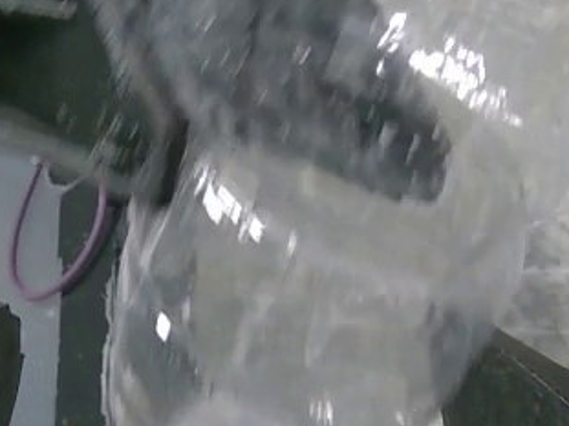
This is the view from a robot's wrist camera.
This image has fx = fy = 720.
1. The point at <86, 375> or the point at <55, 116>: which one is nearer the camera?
Going with the point at <55, 116>.
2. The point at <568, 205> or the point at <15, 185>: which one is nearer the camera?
Going with the point at <568, 205>.
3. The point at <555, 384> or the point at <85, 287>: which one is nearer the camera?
Going with the point at <555, 384>.
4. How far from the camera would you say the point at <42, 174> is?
62.8 cm, roughly.
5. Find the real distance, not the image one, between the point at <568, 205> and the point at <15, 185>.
48.8 cm or so.
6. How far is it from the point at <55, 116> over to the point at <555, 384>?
roughly 8.7 cm
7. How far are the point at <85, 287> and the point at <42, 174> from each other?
That's roughly 15.8 cm.
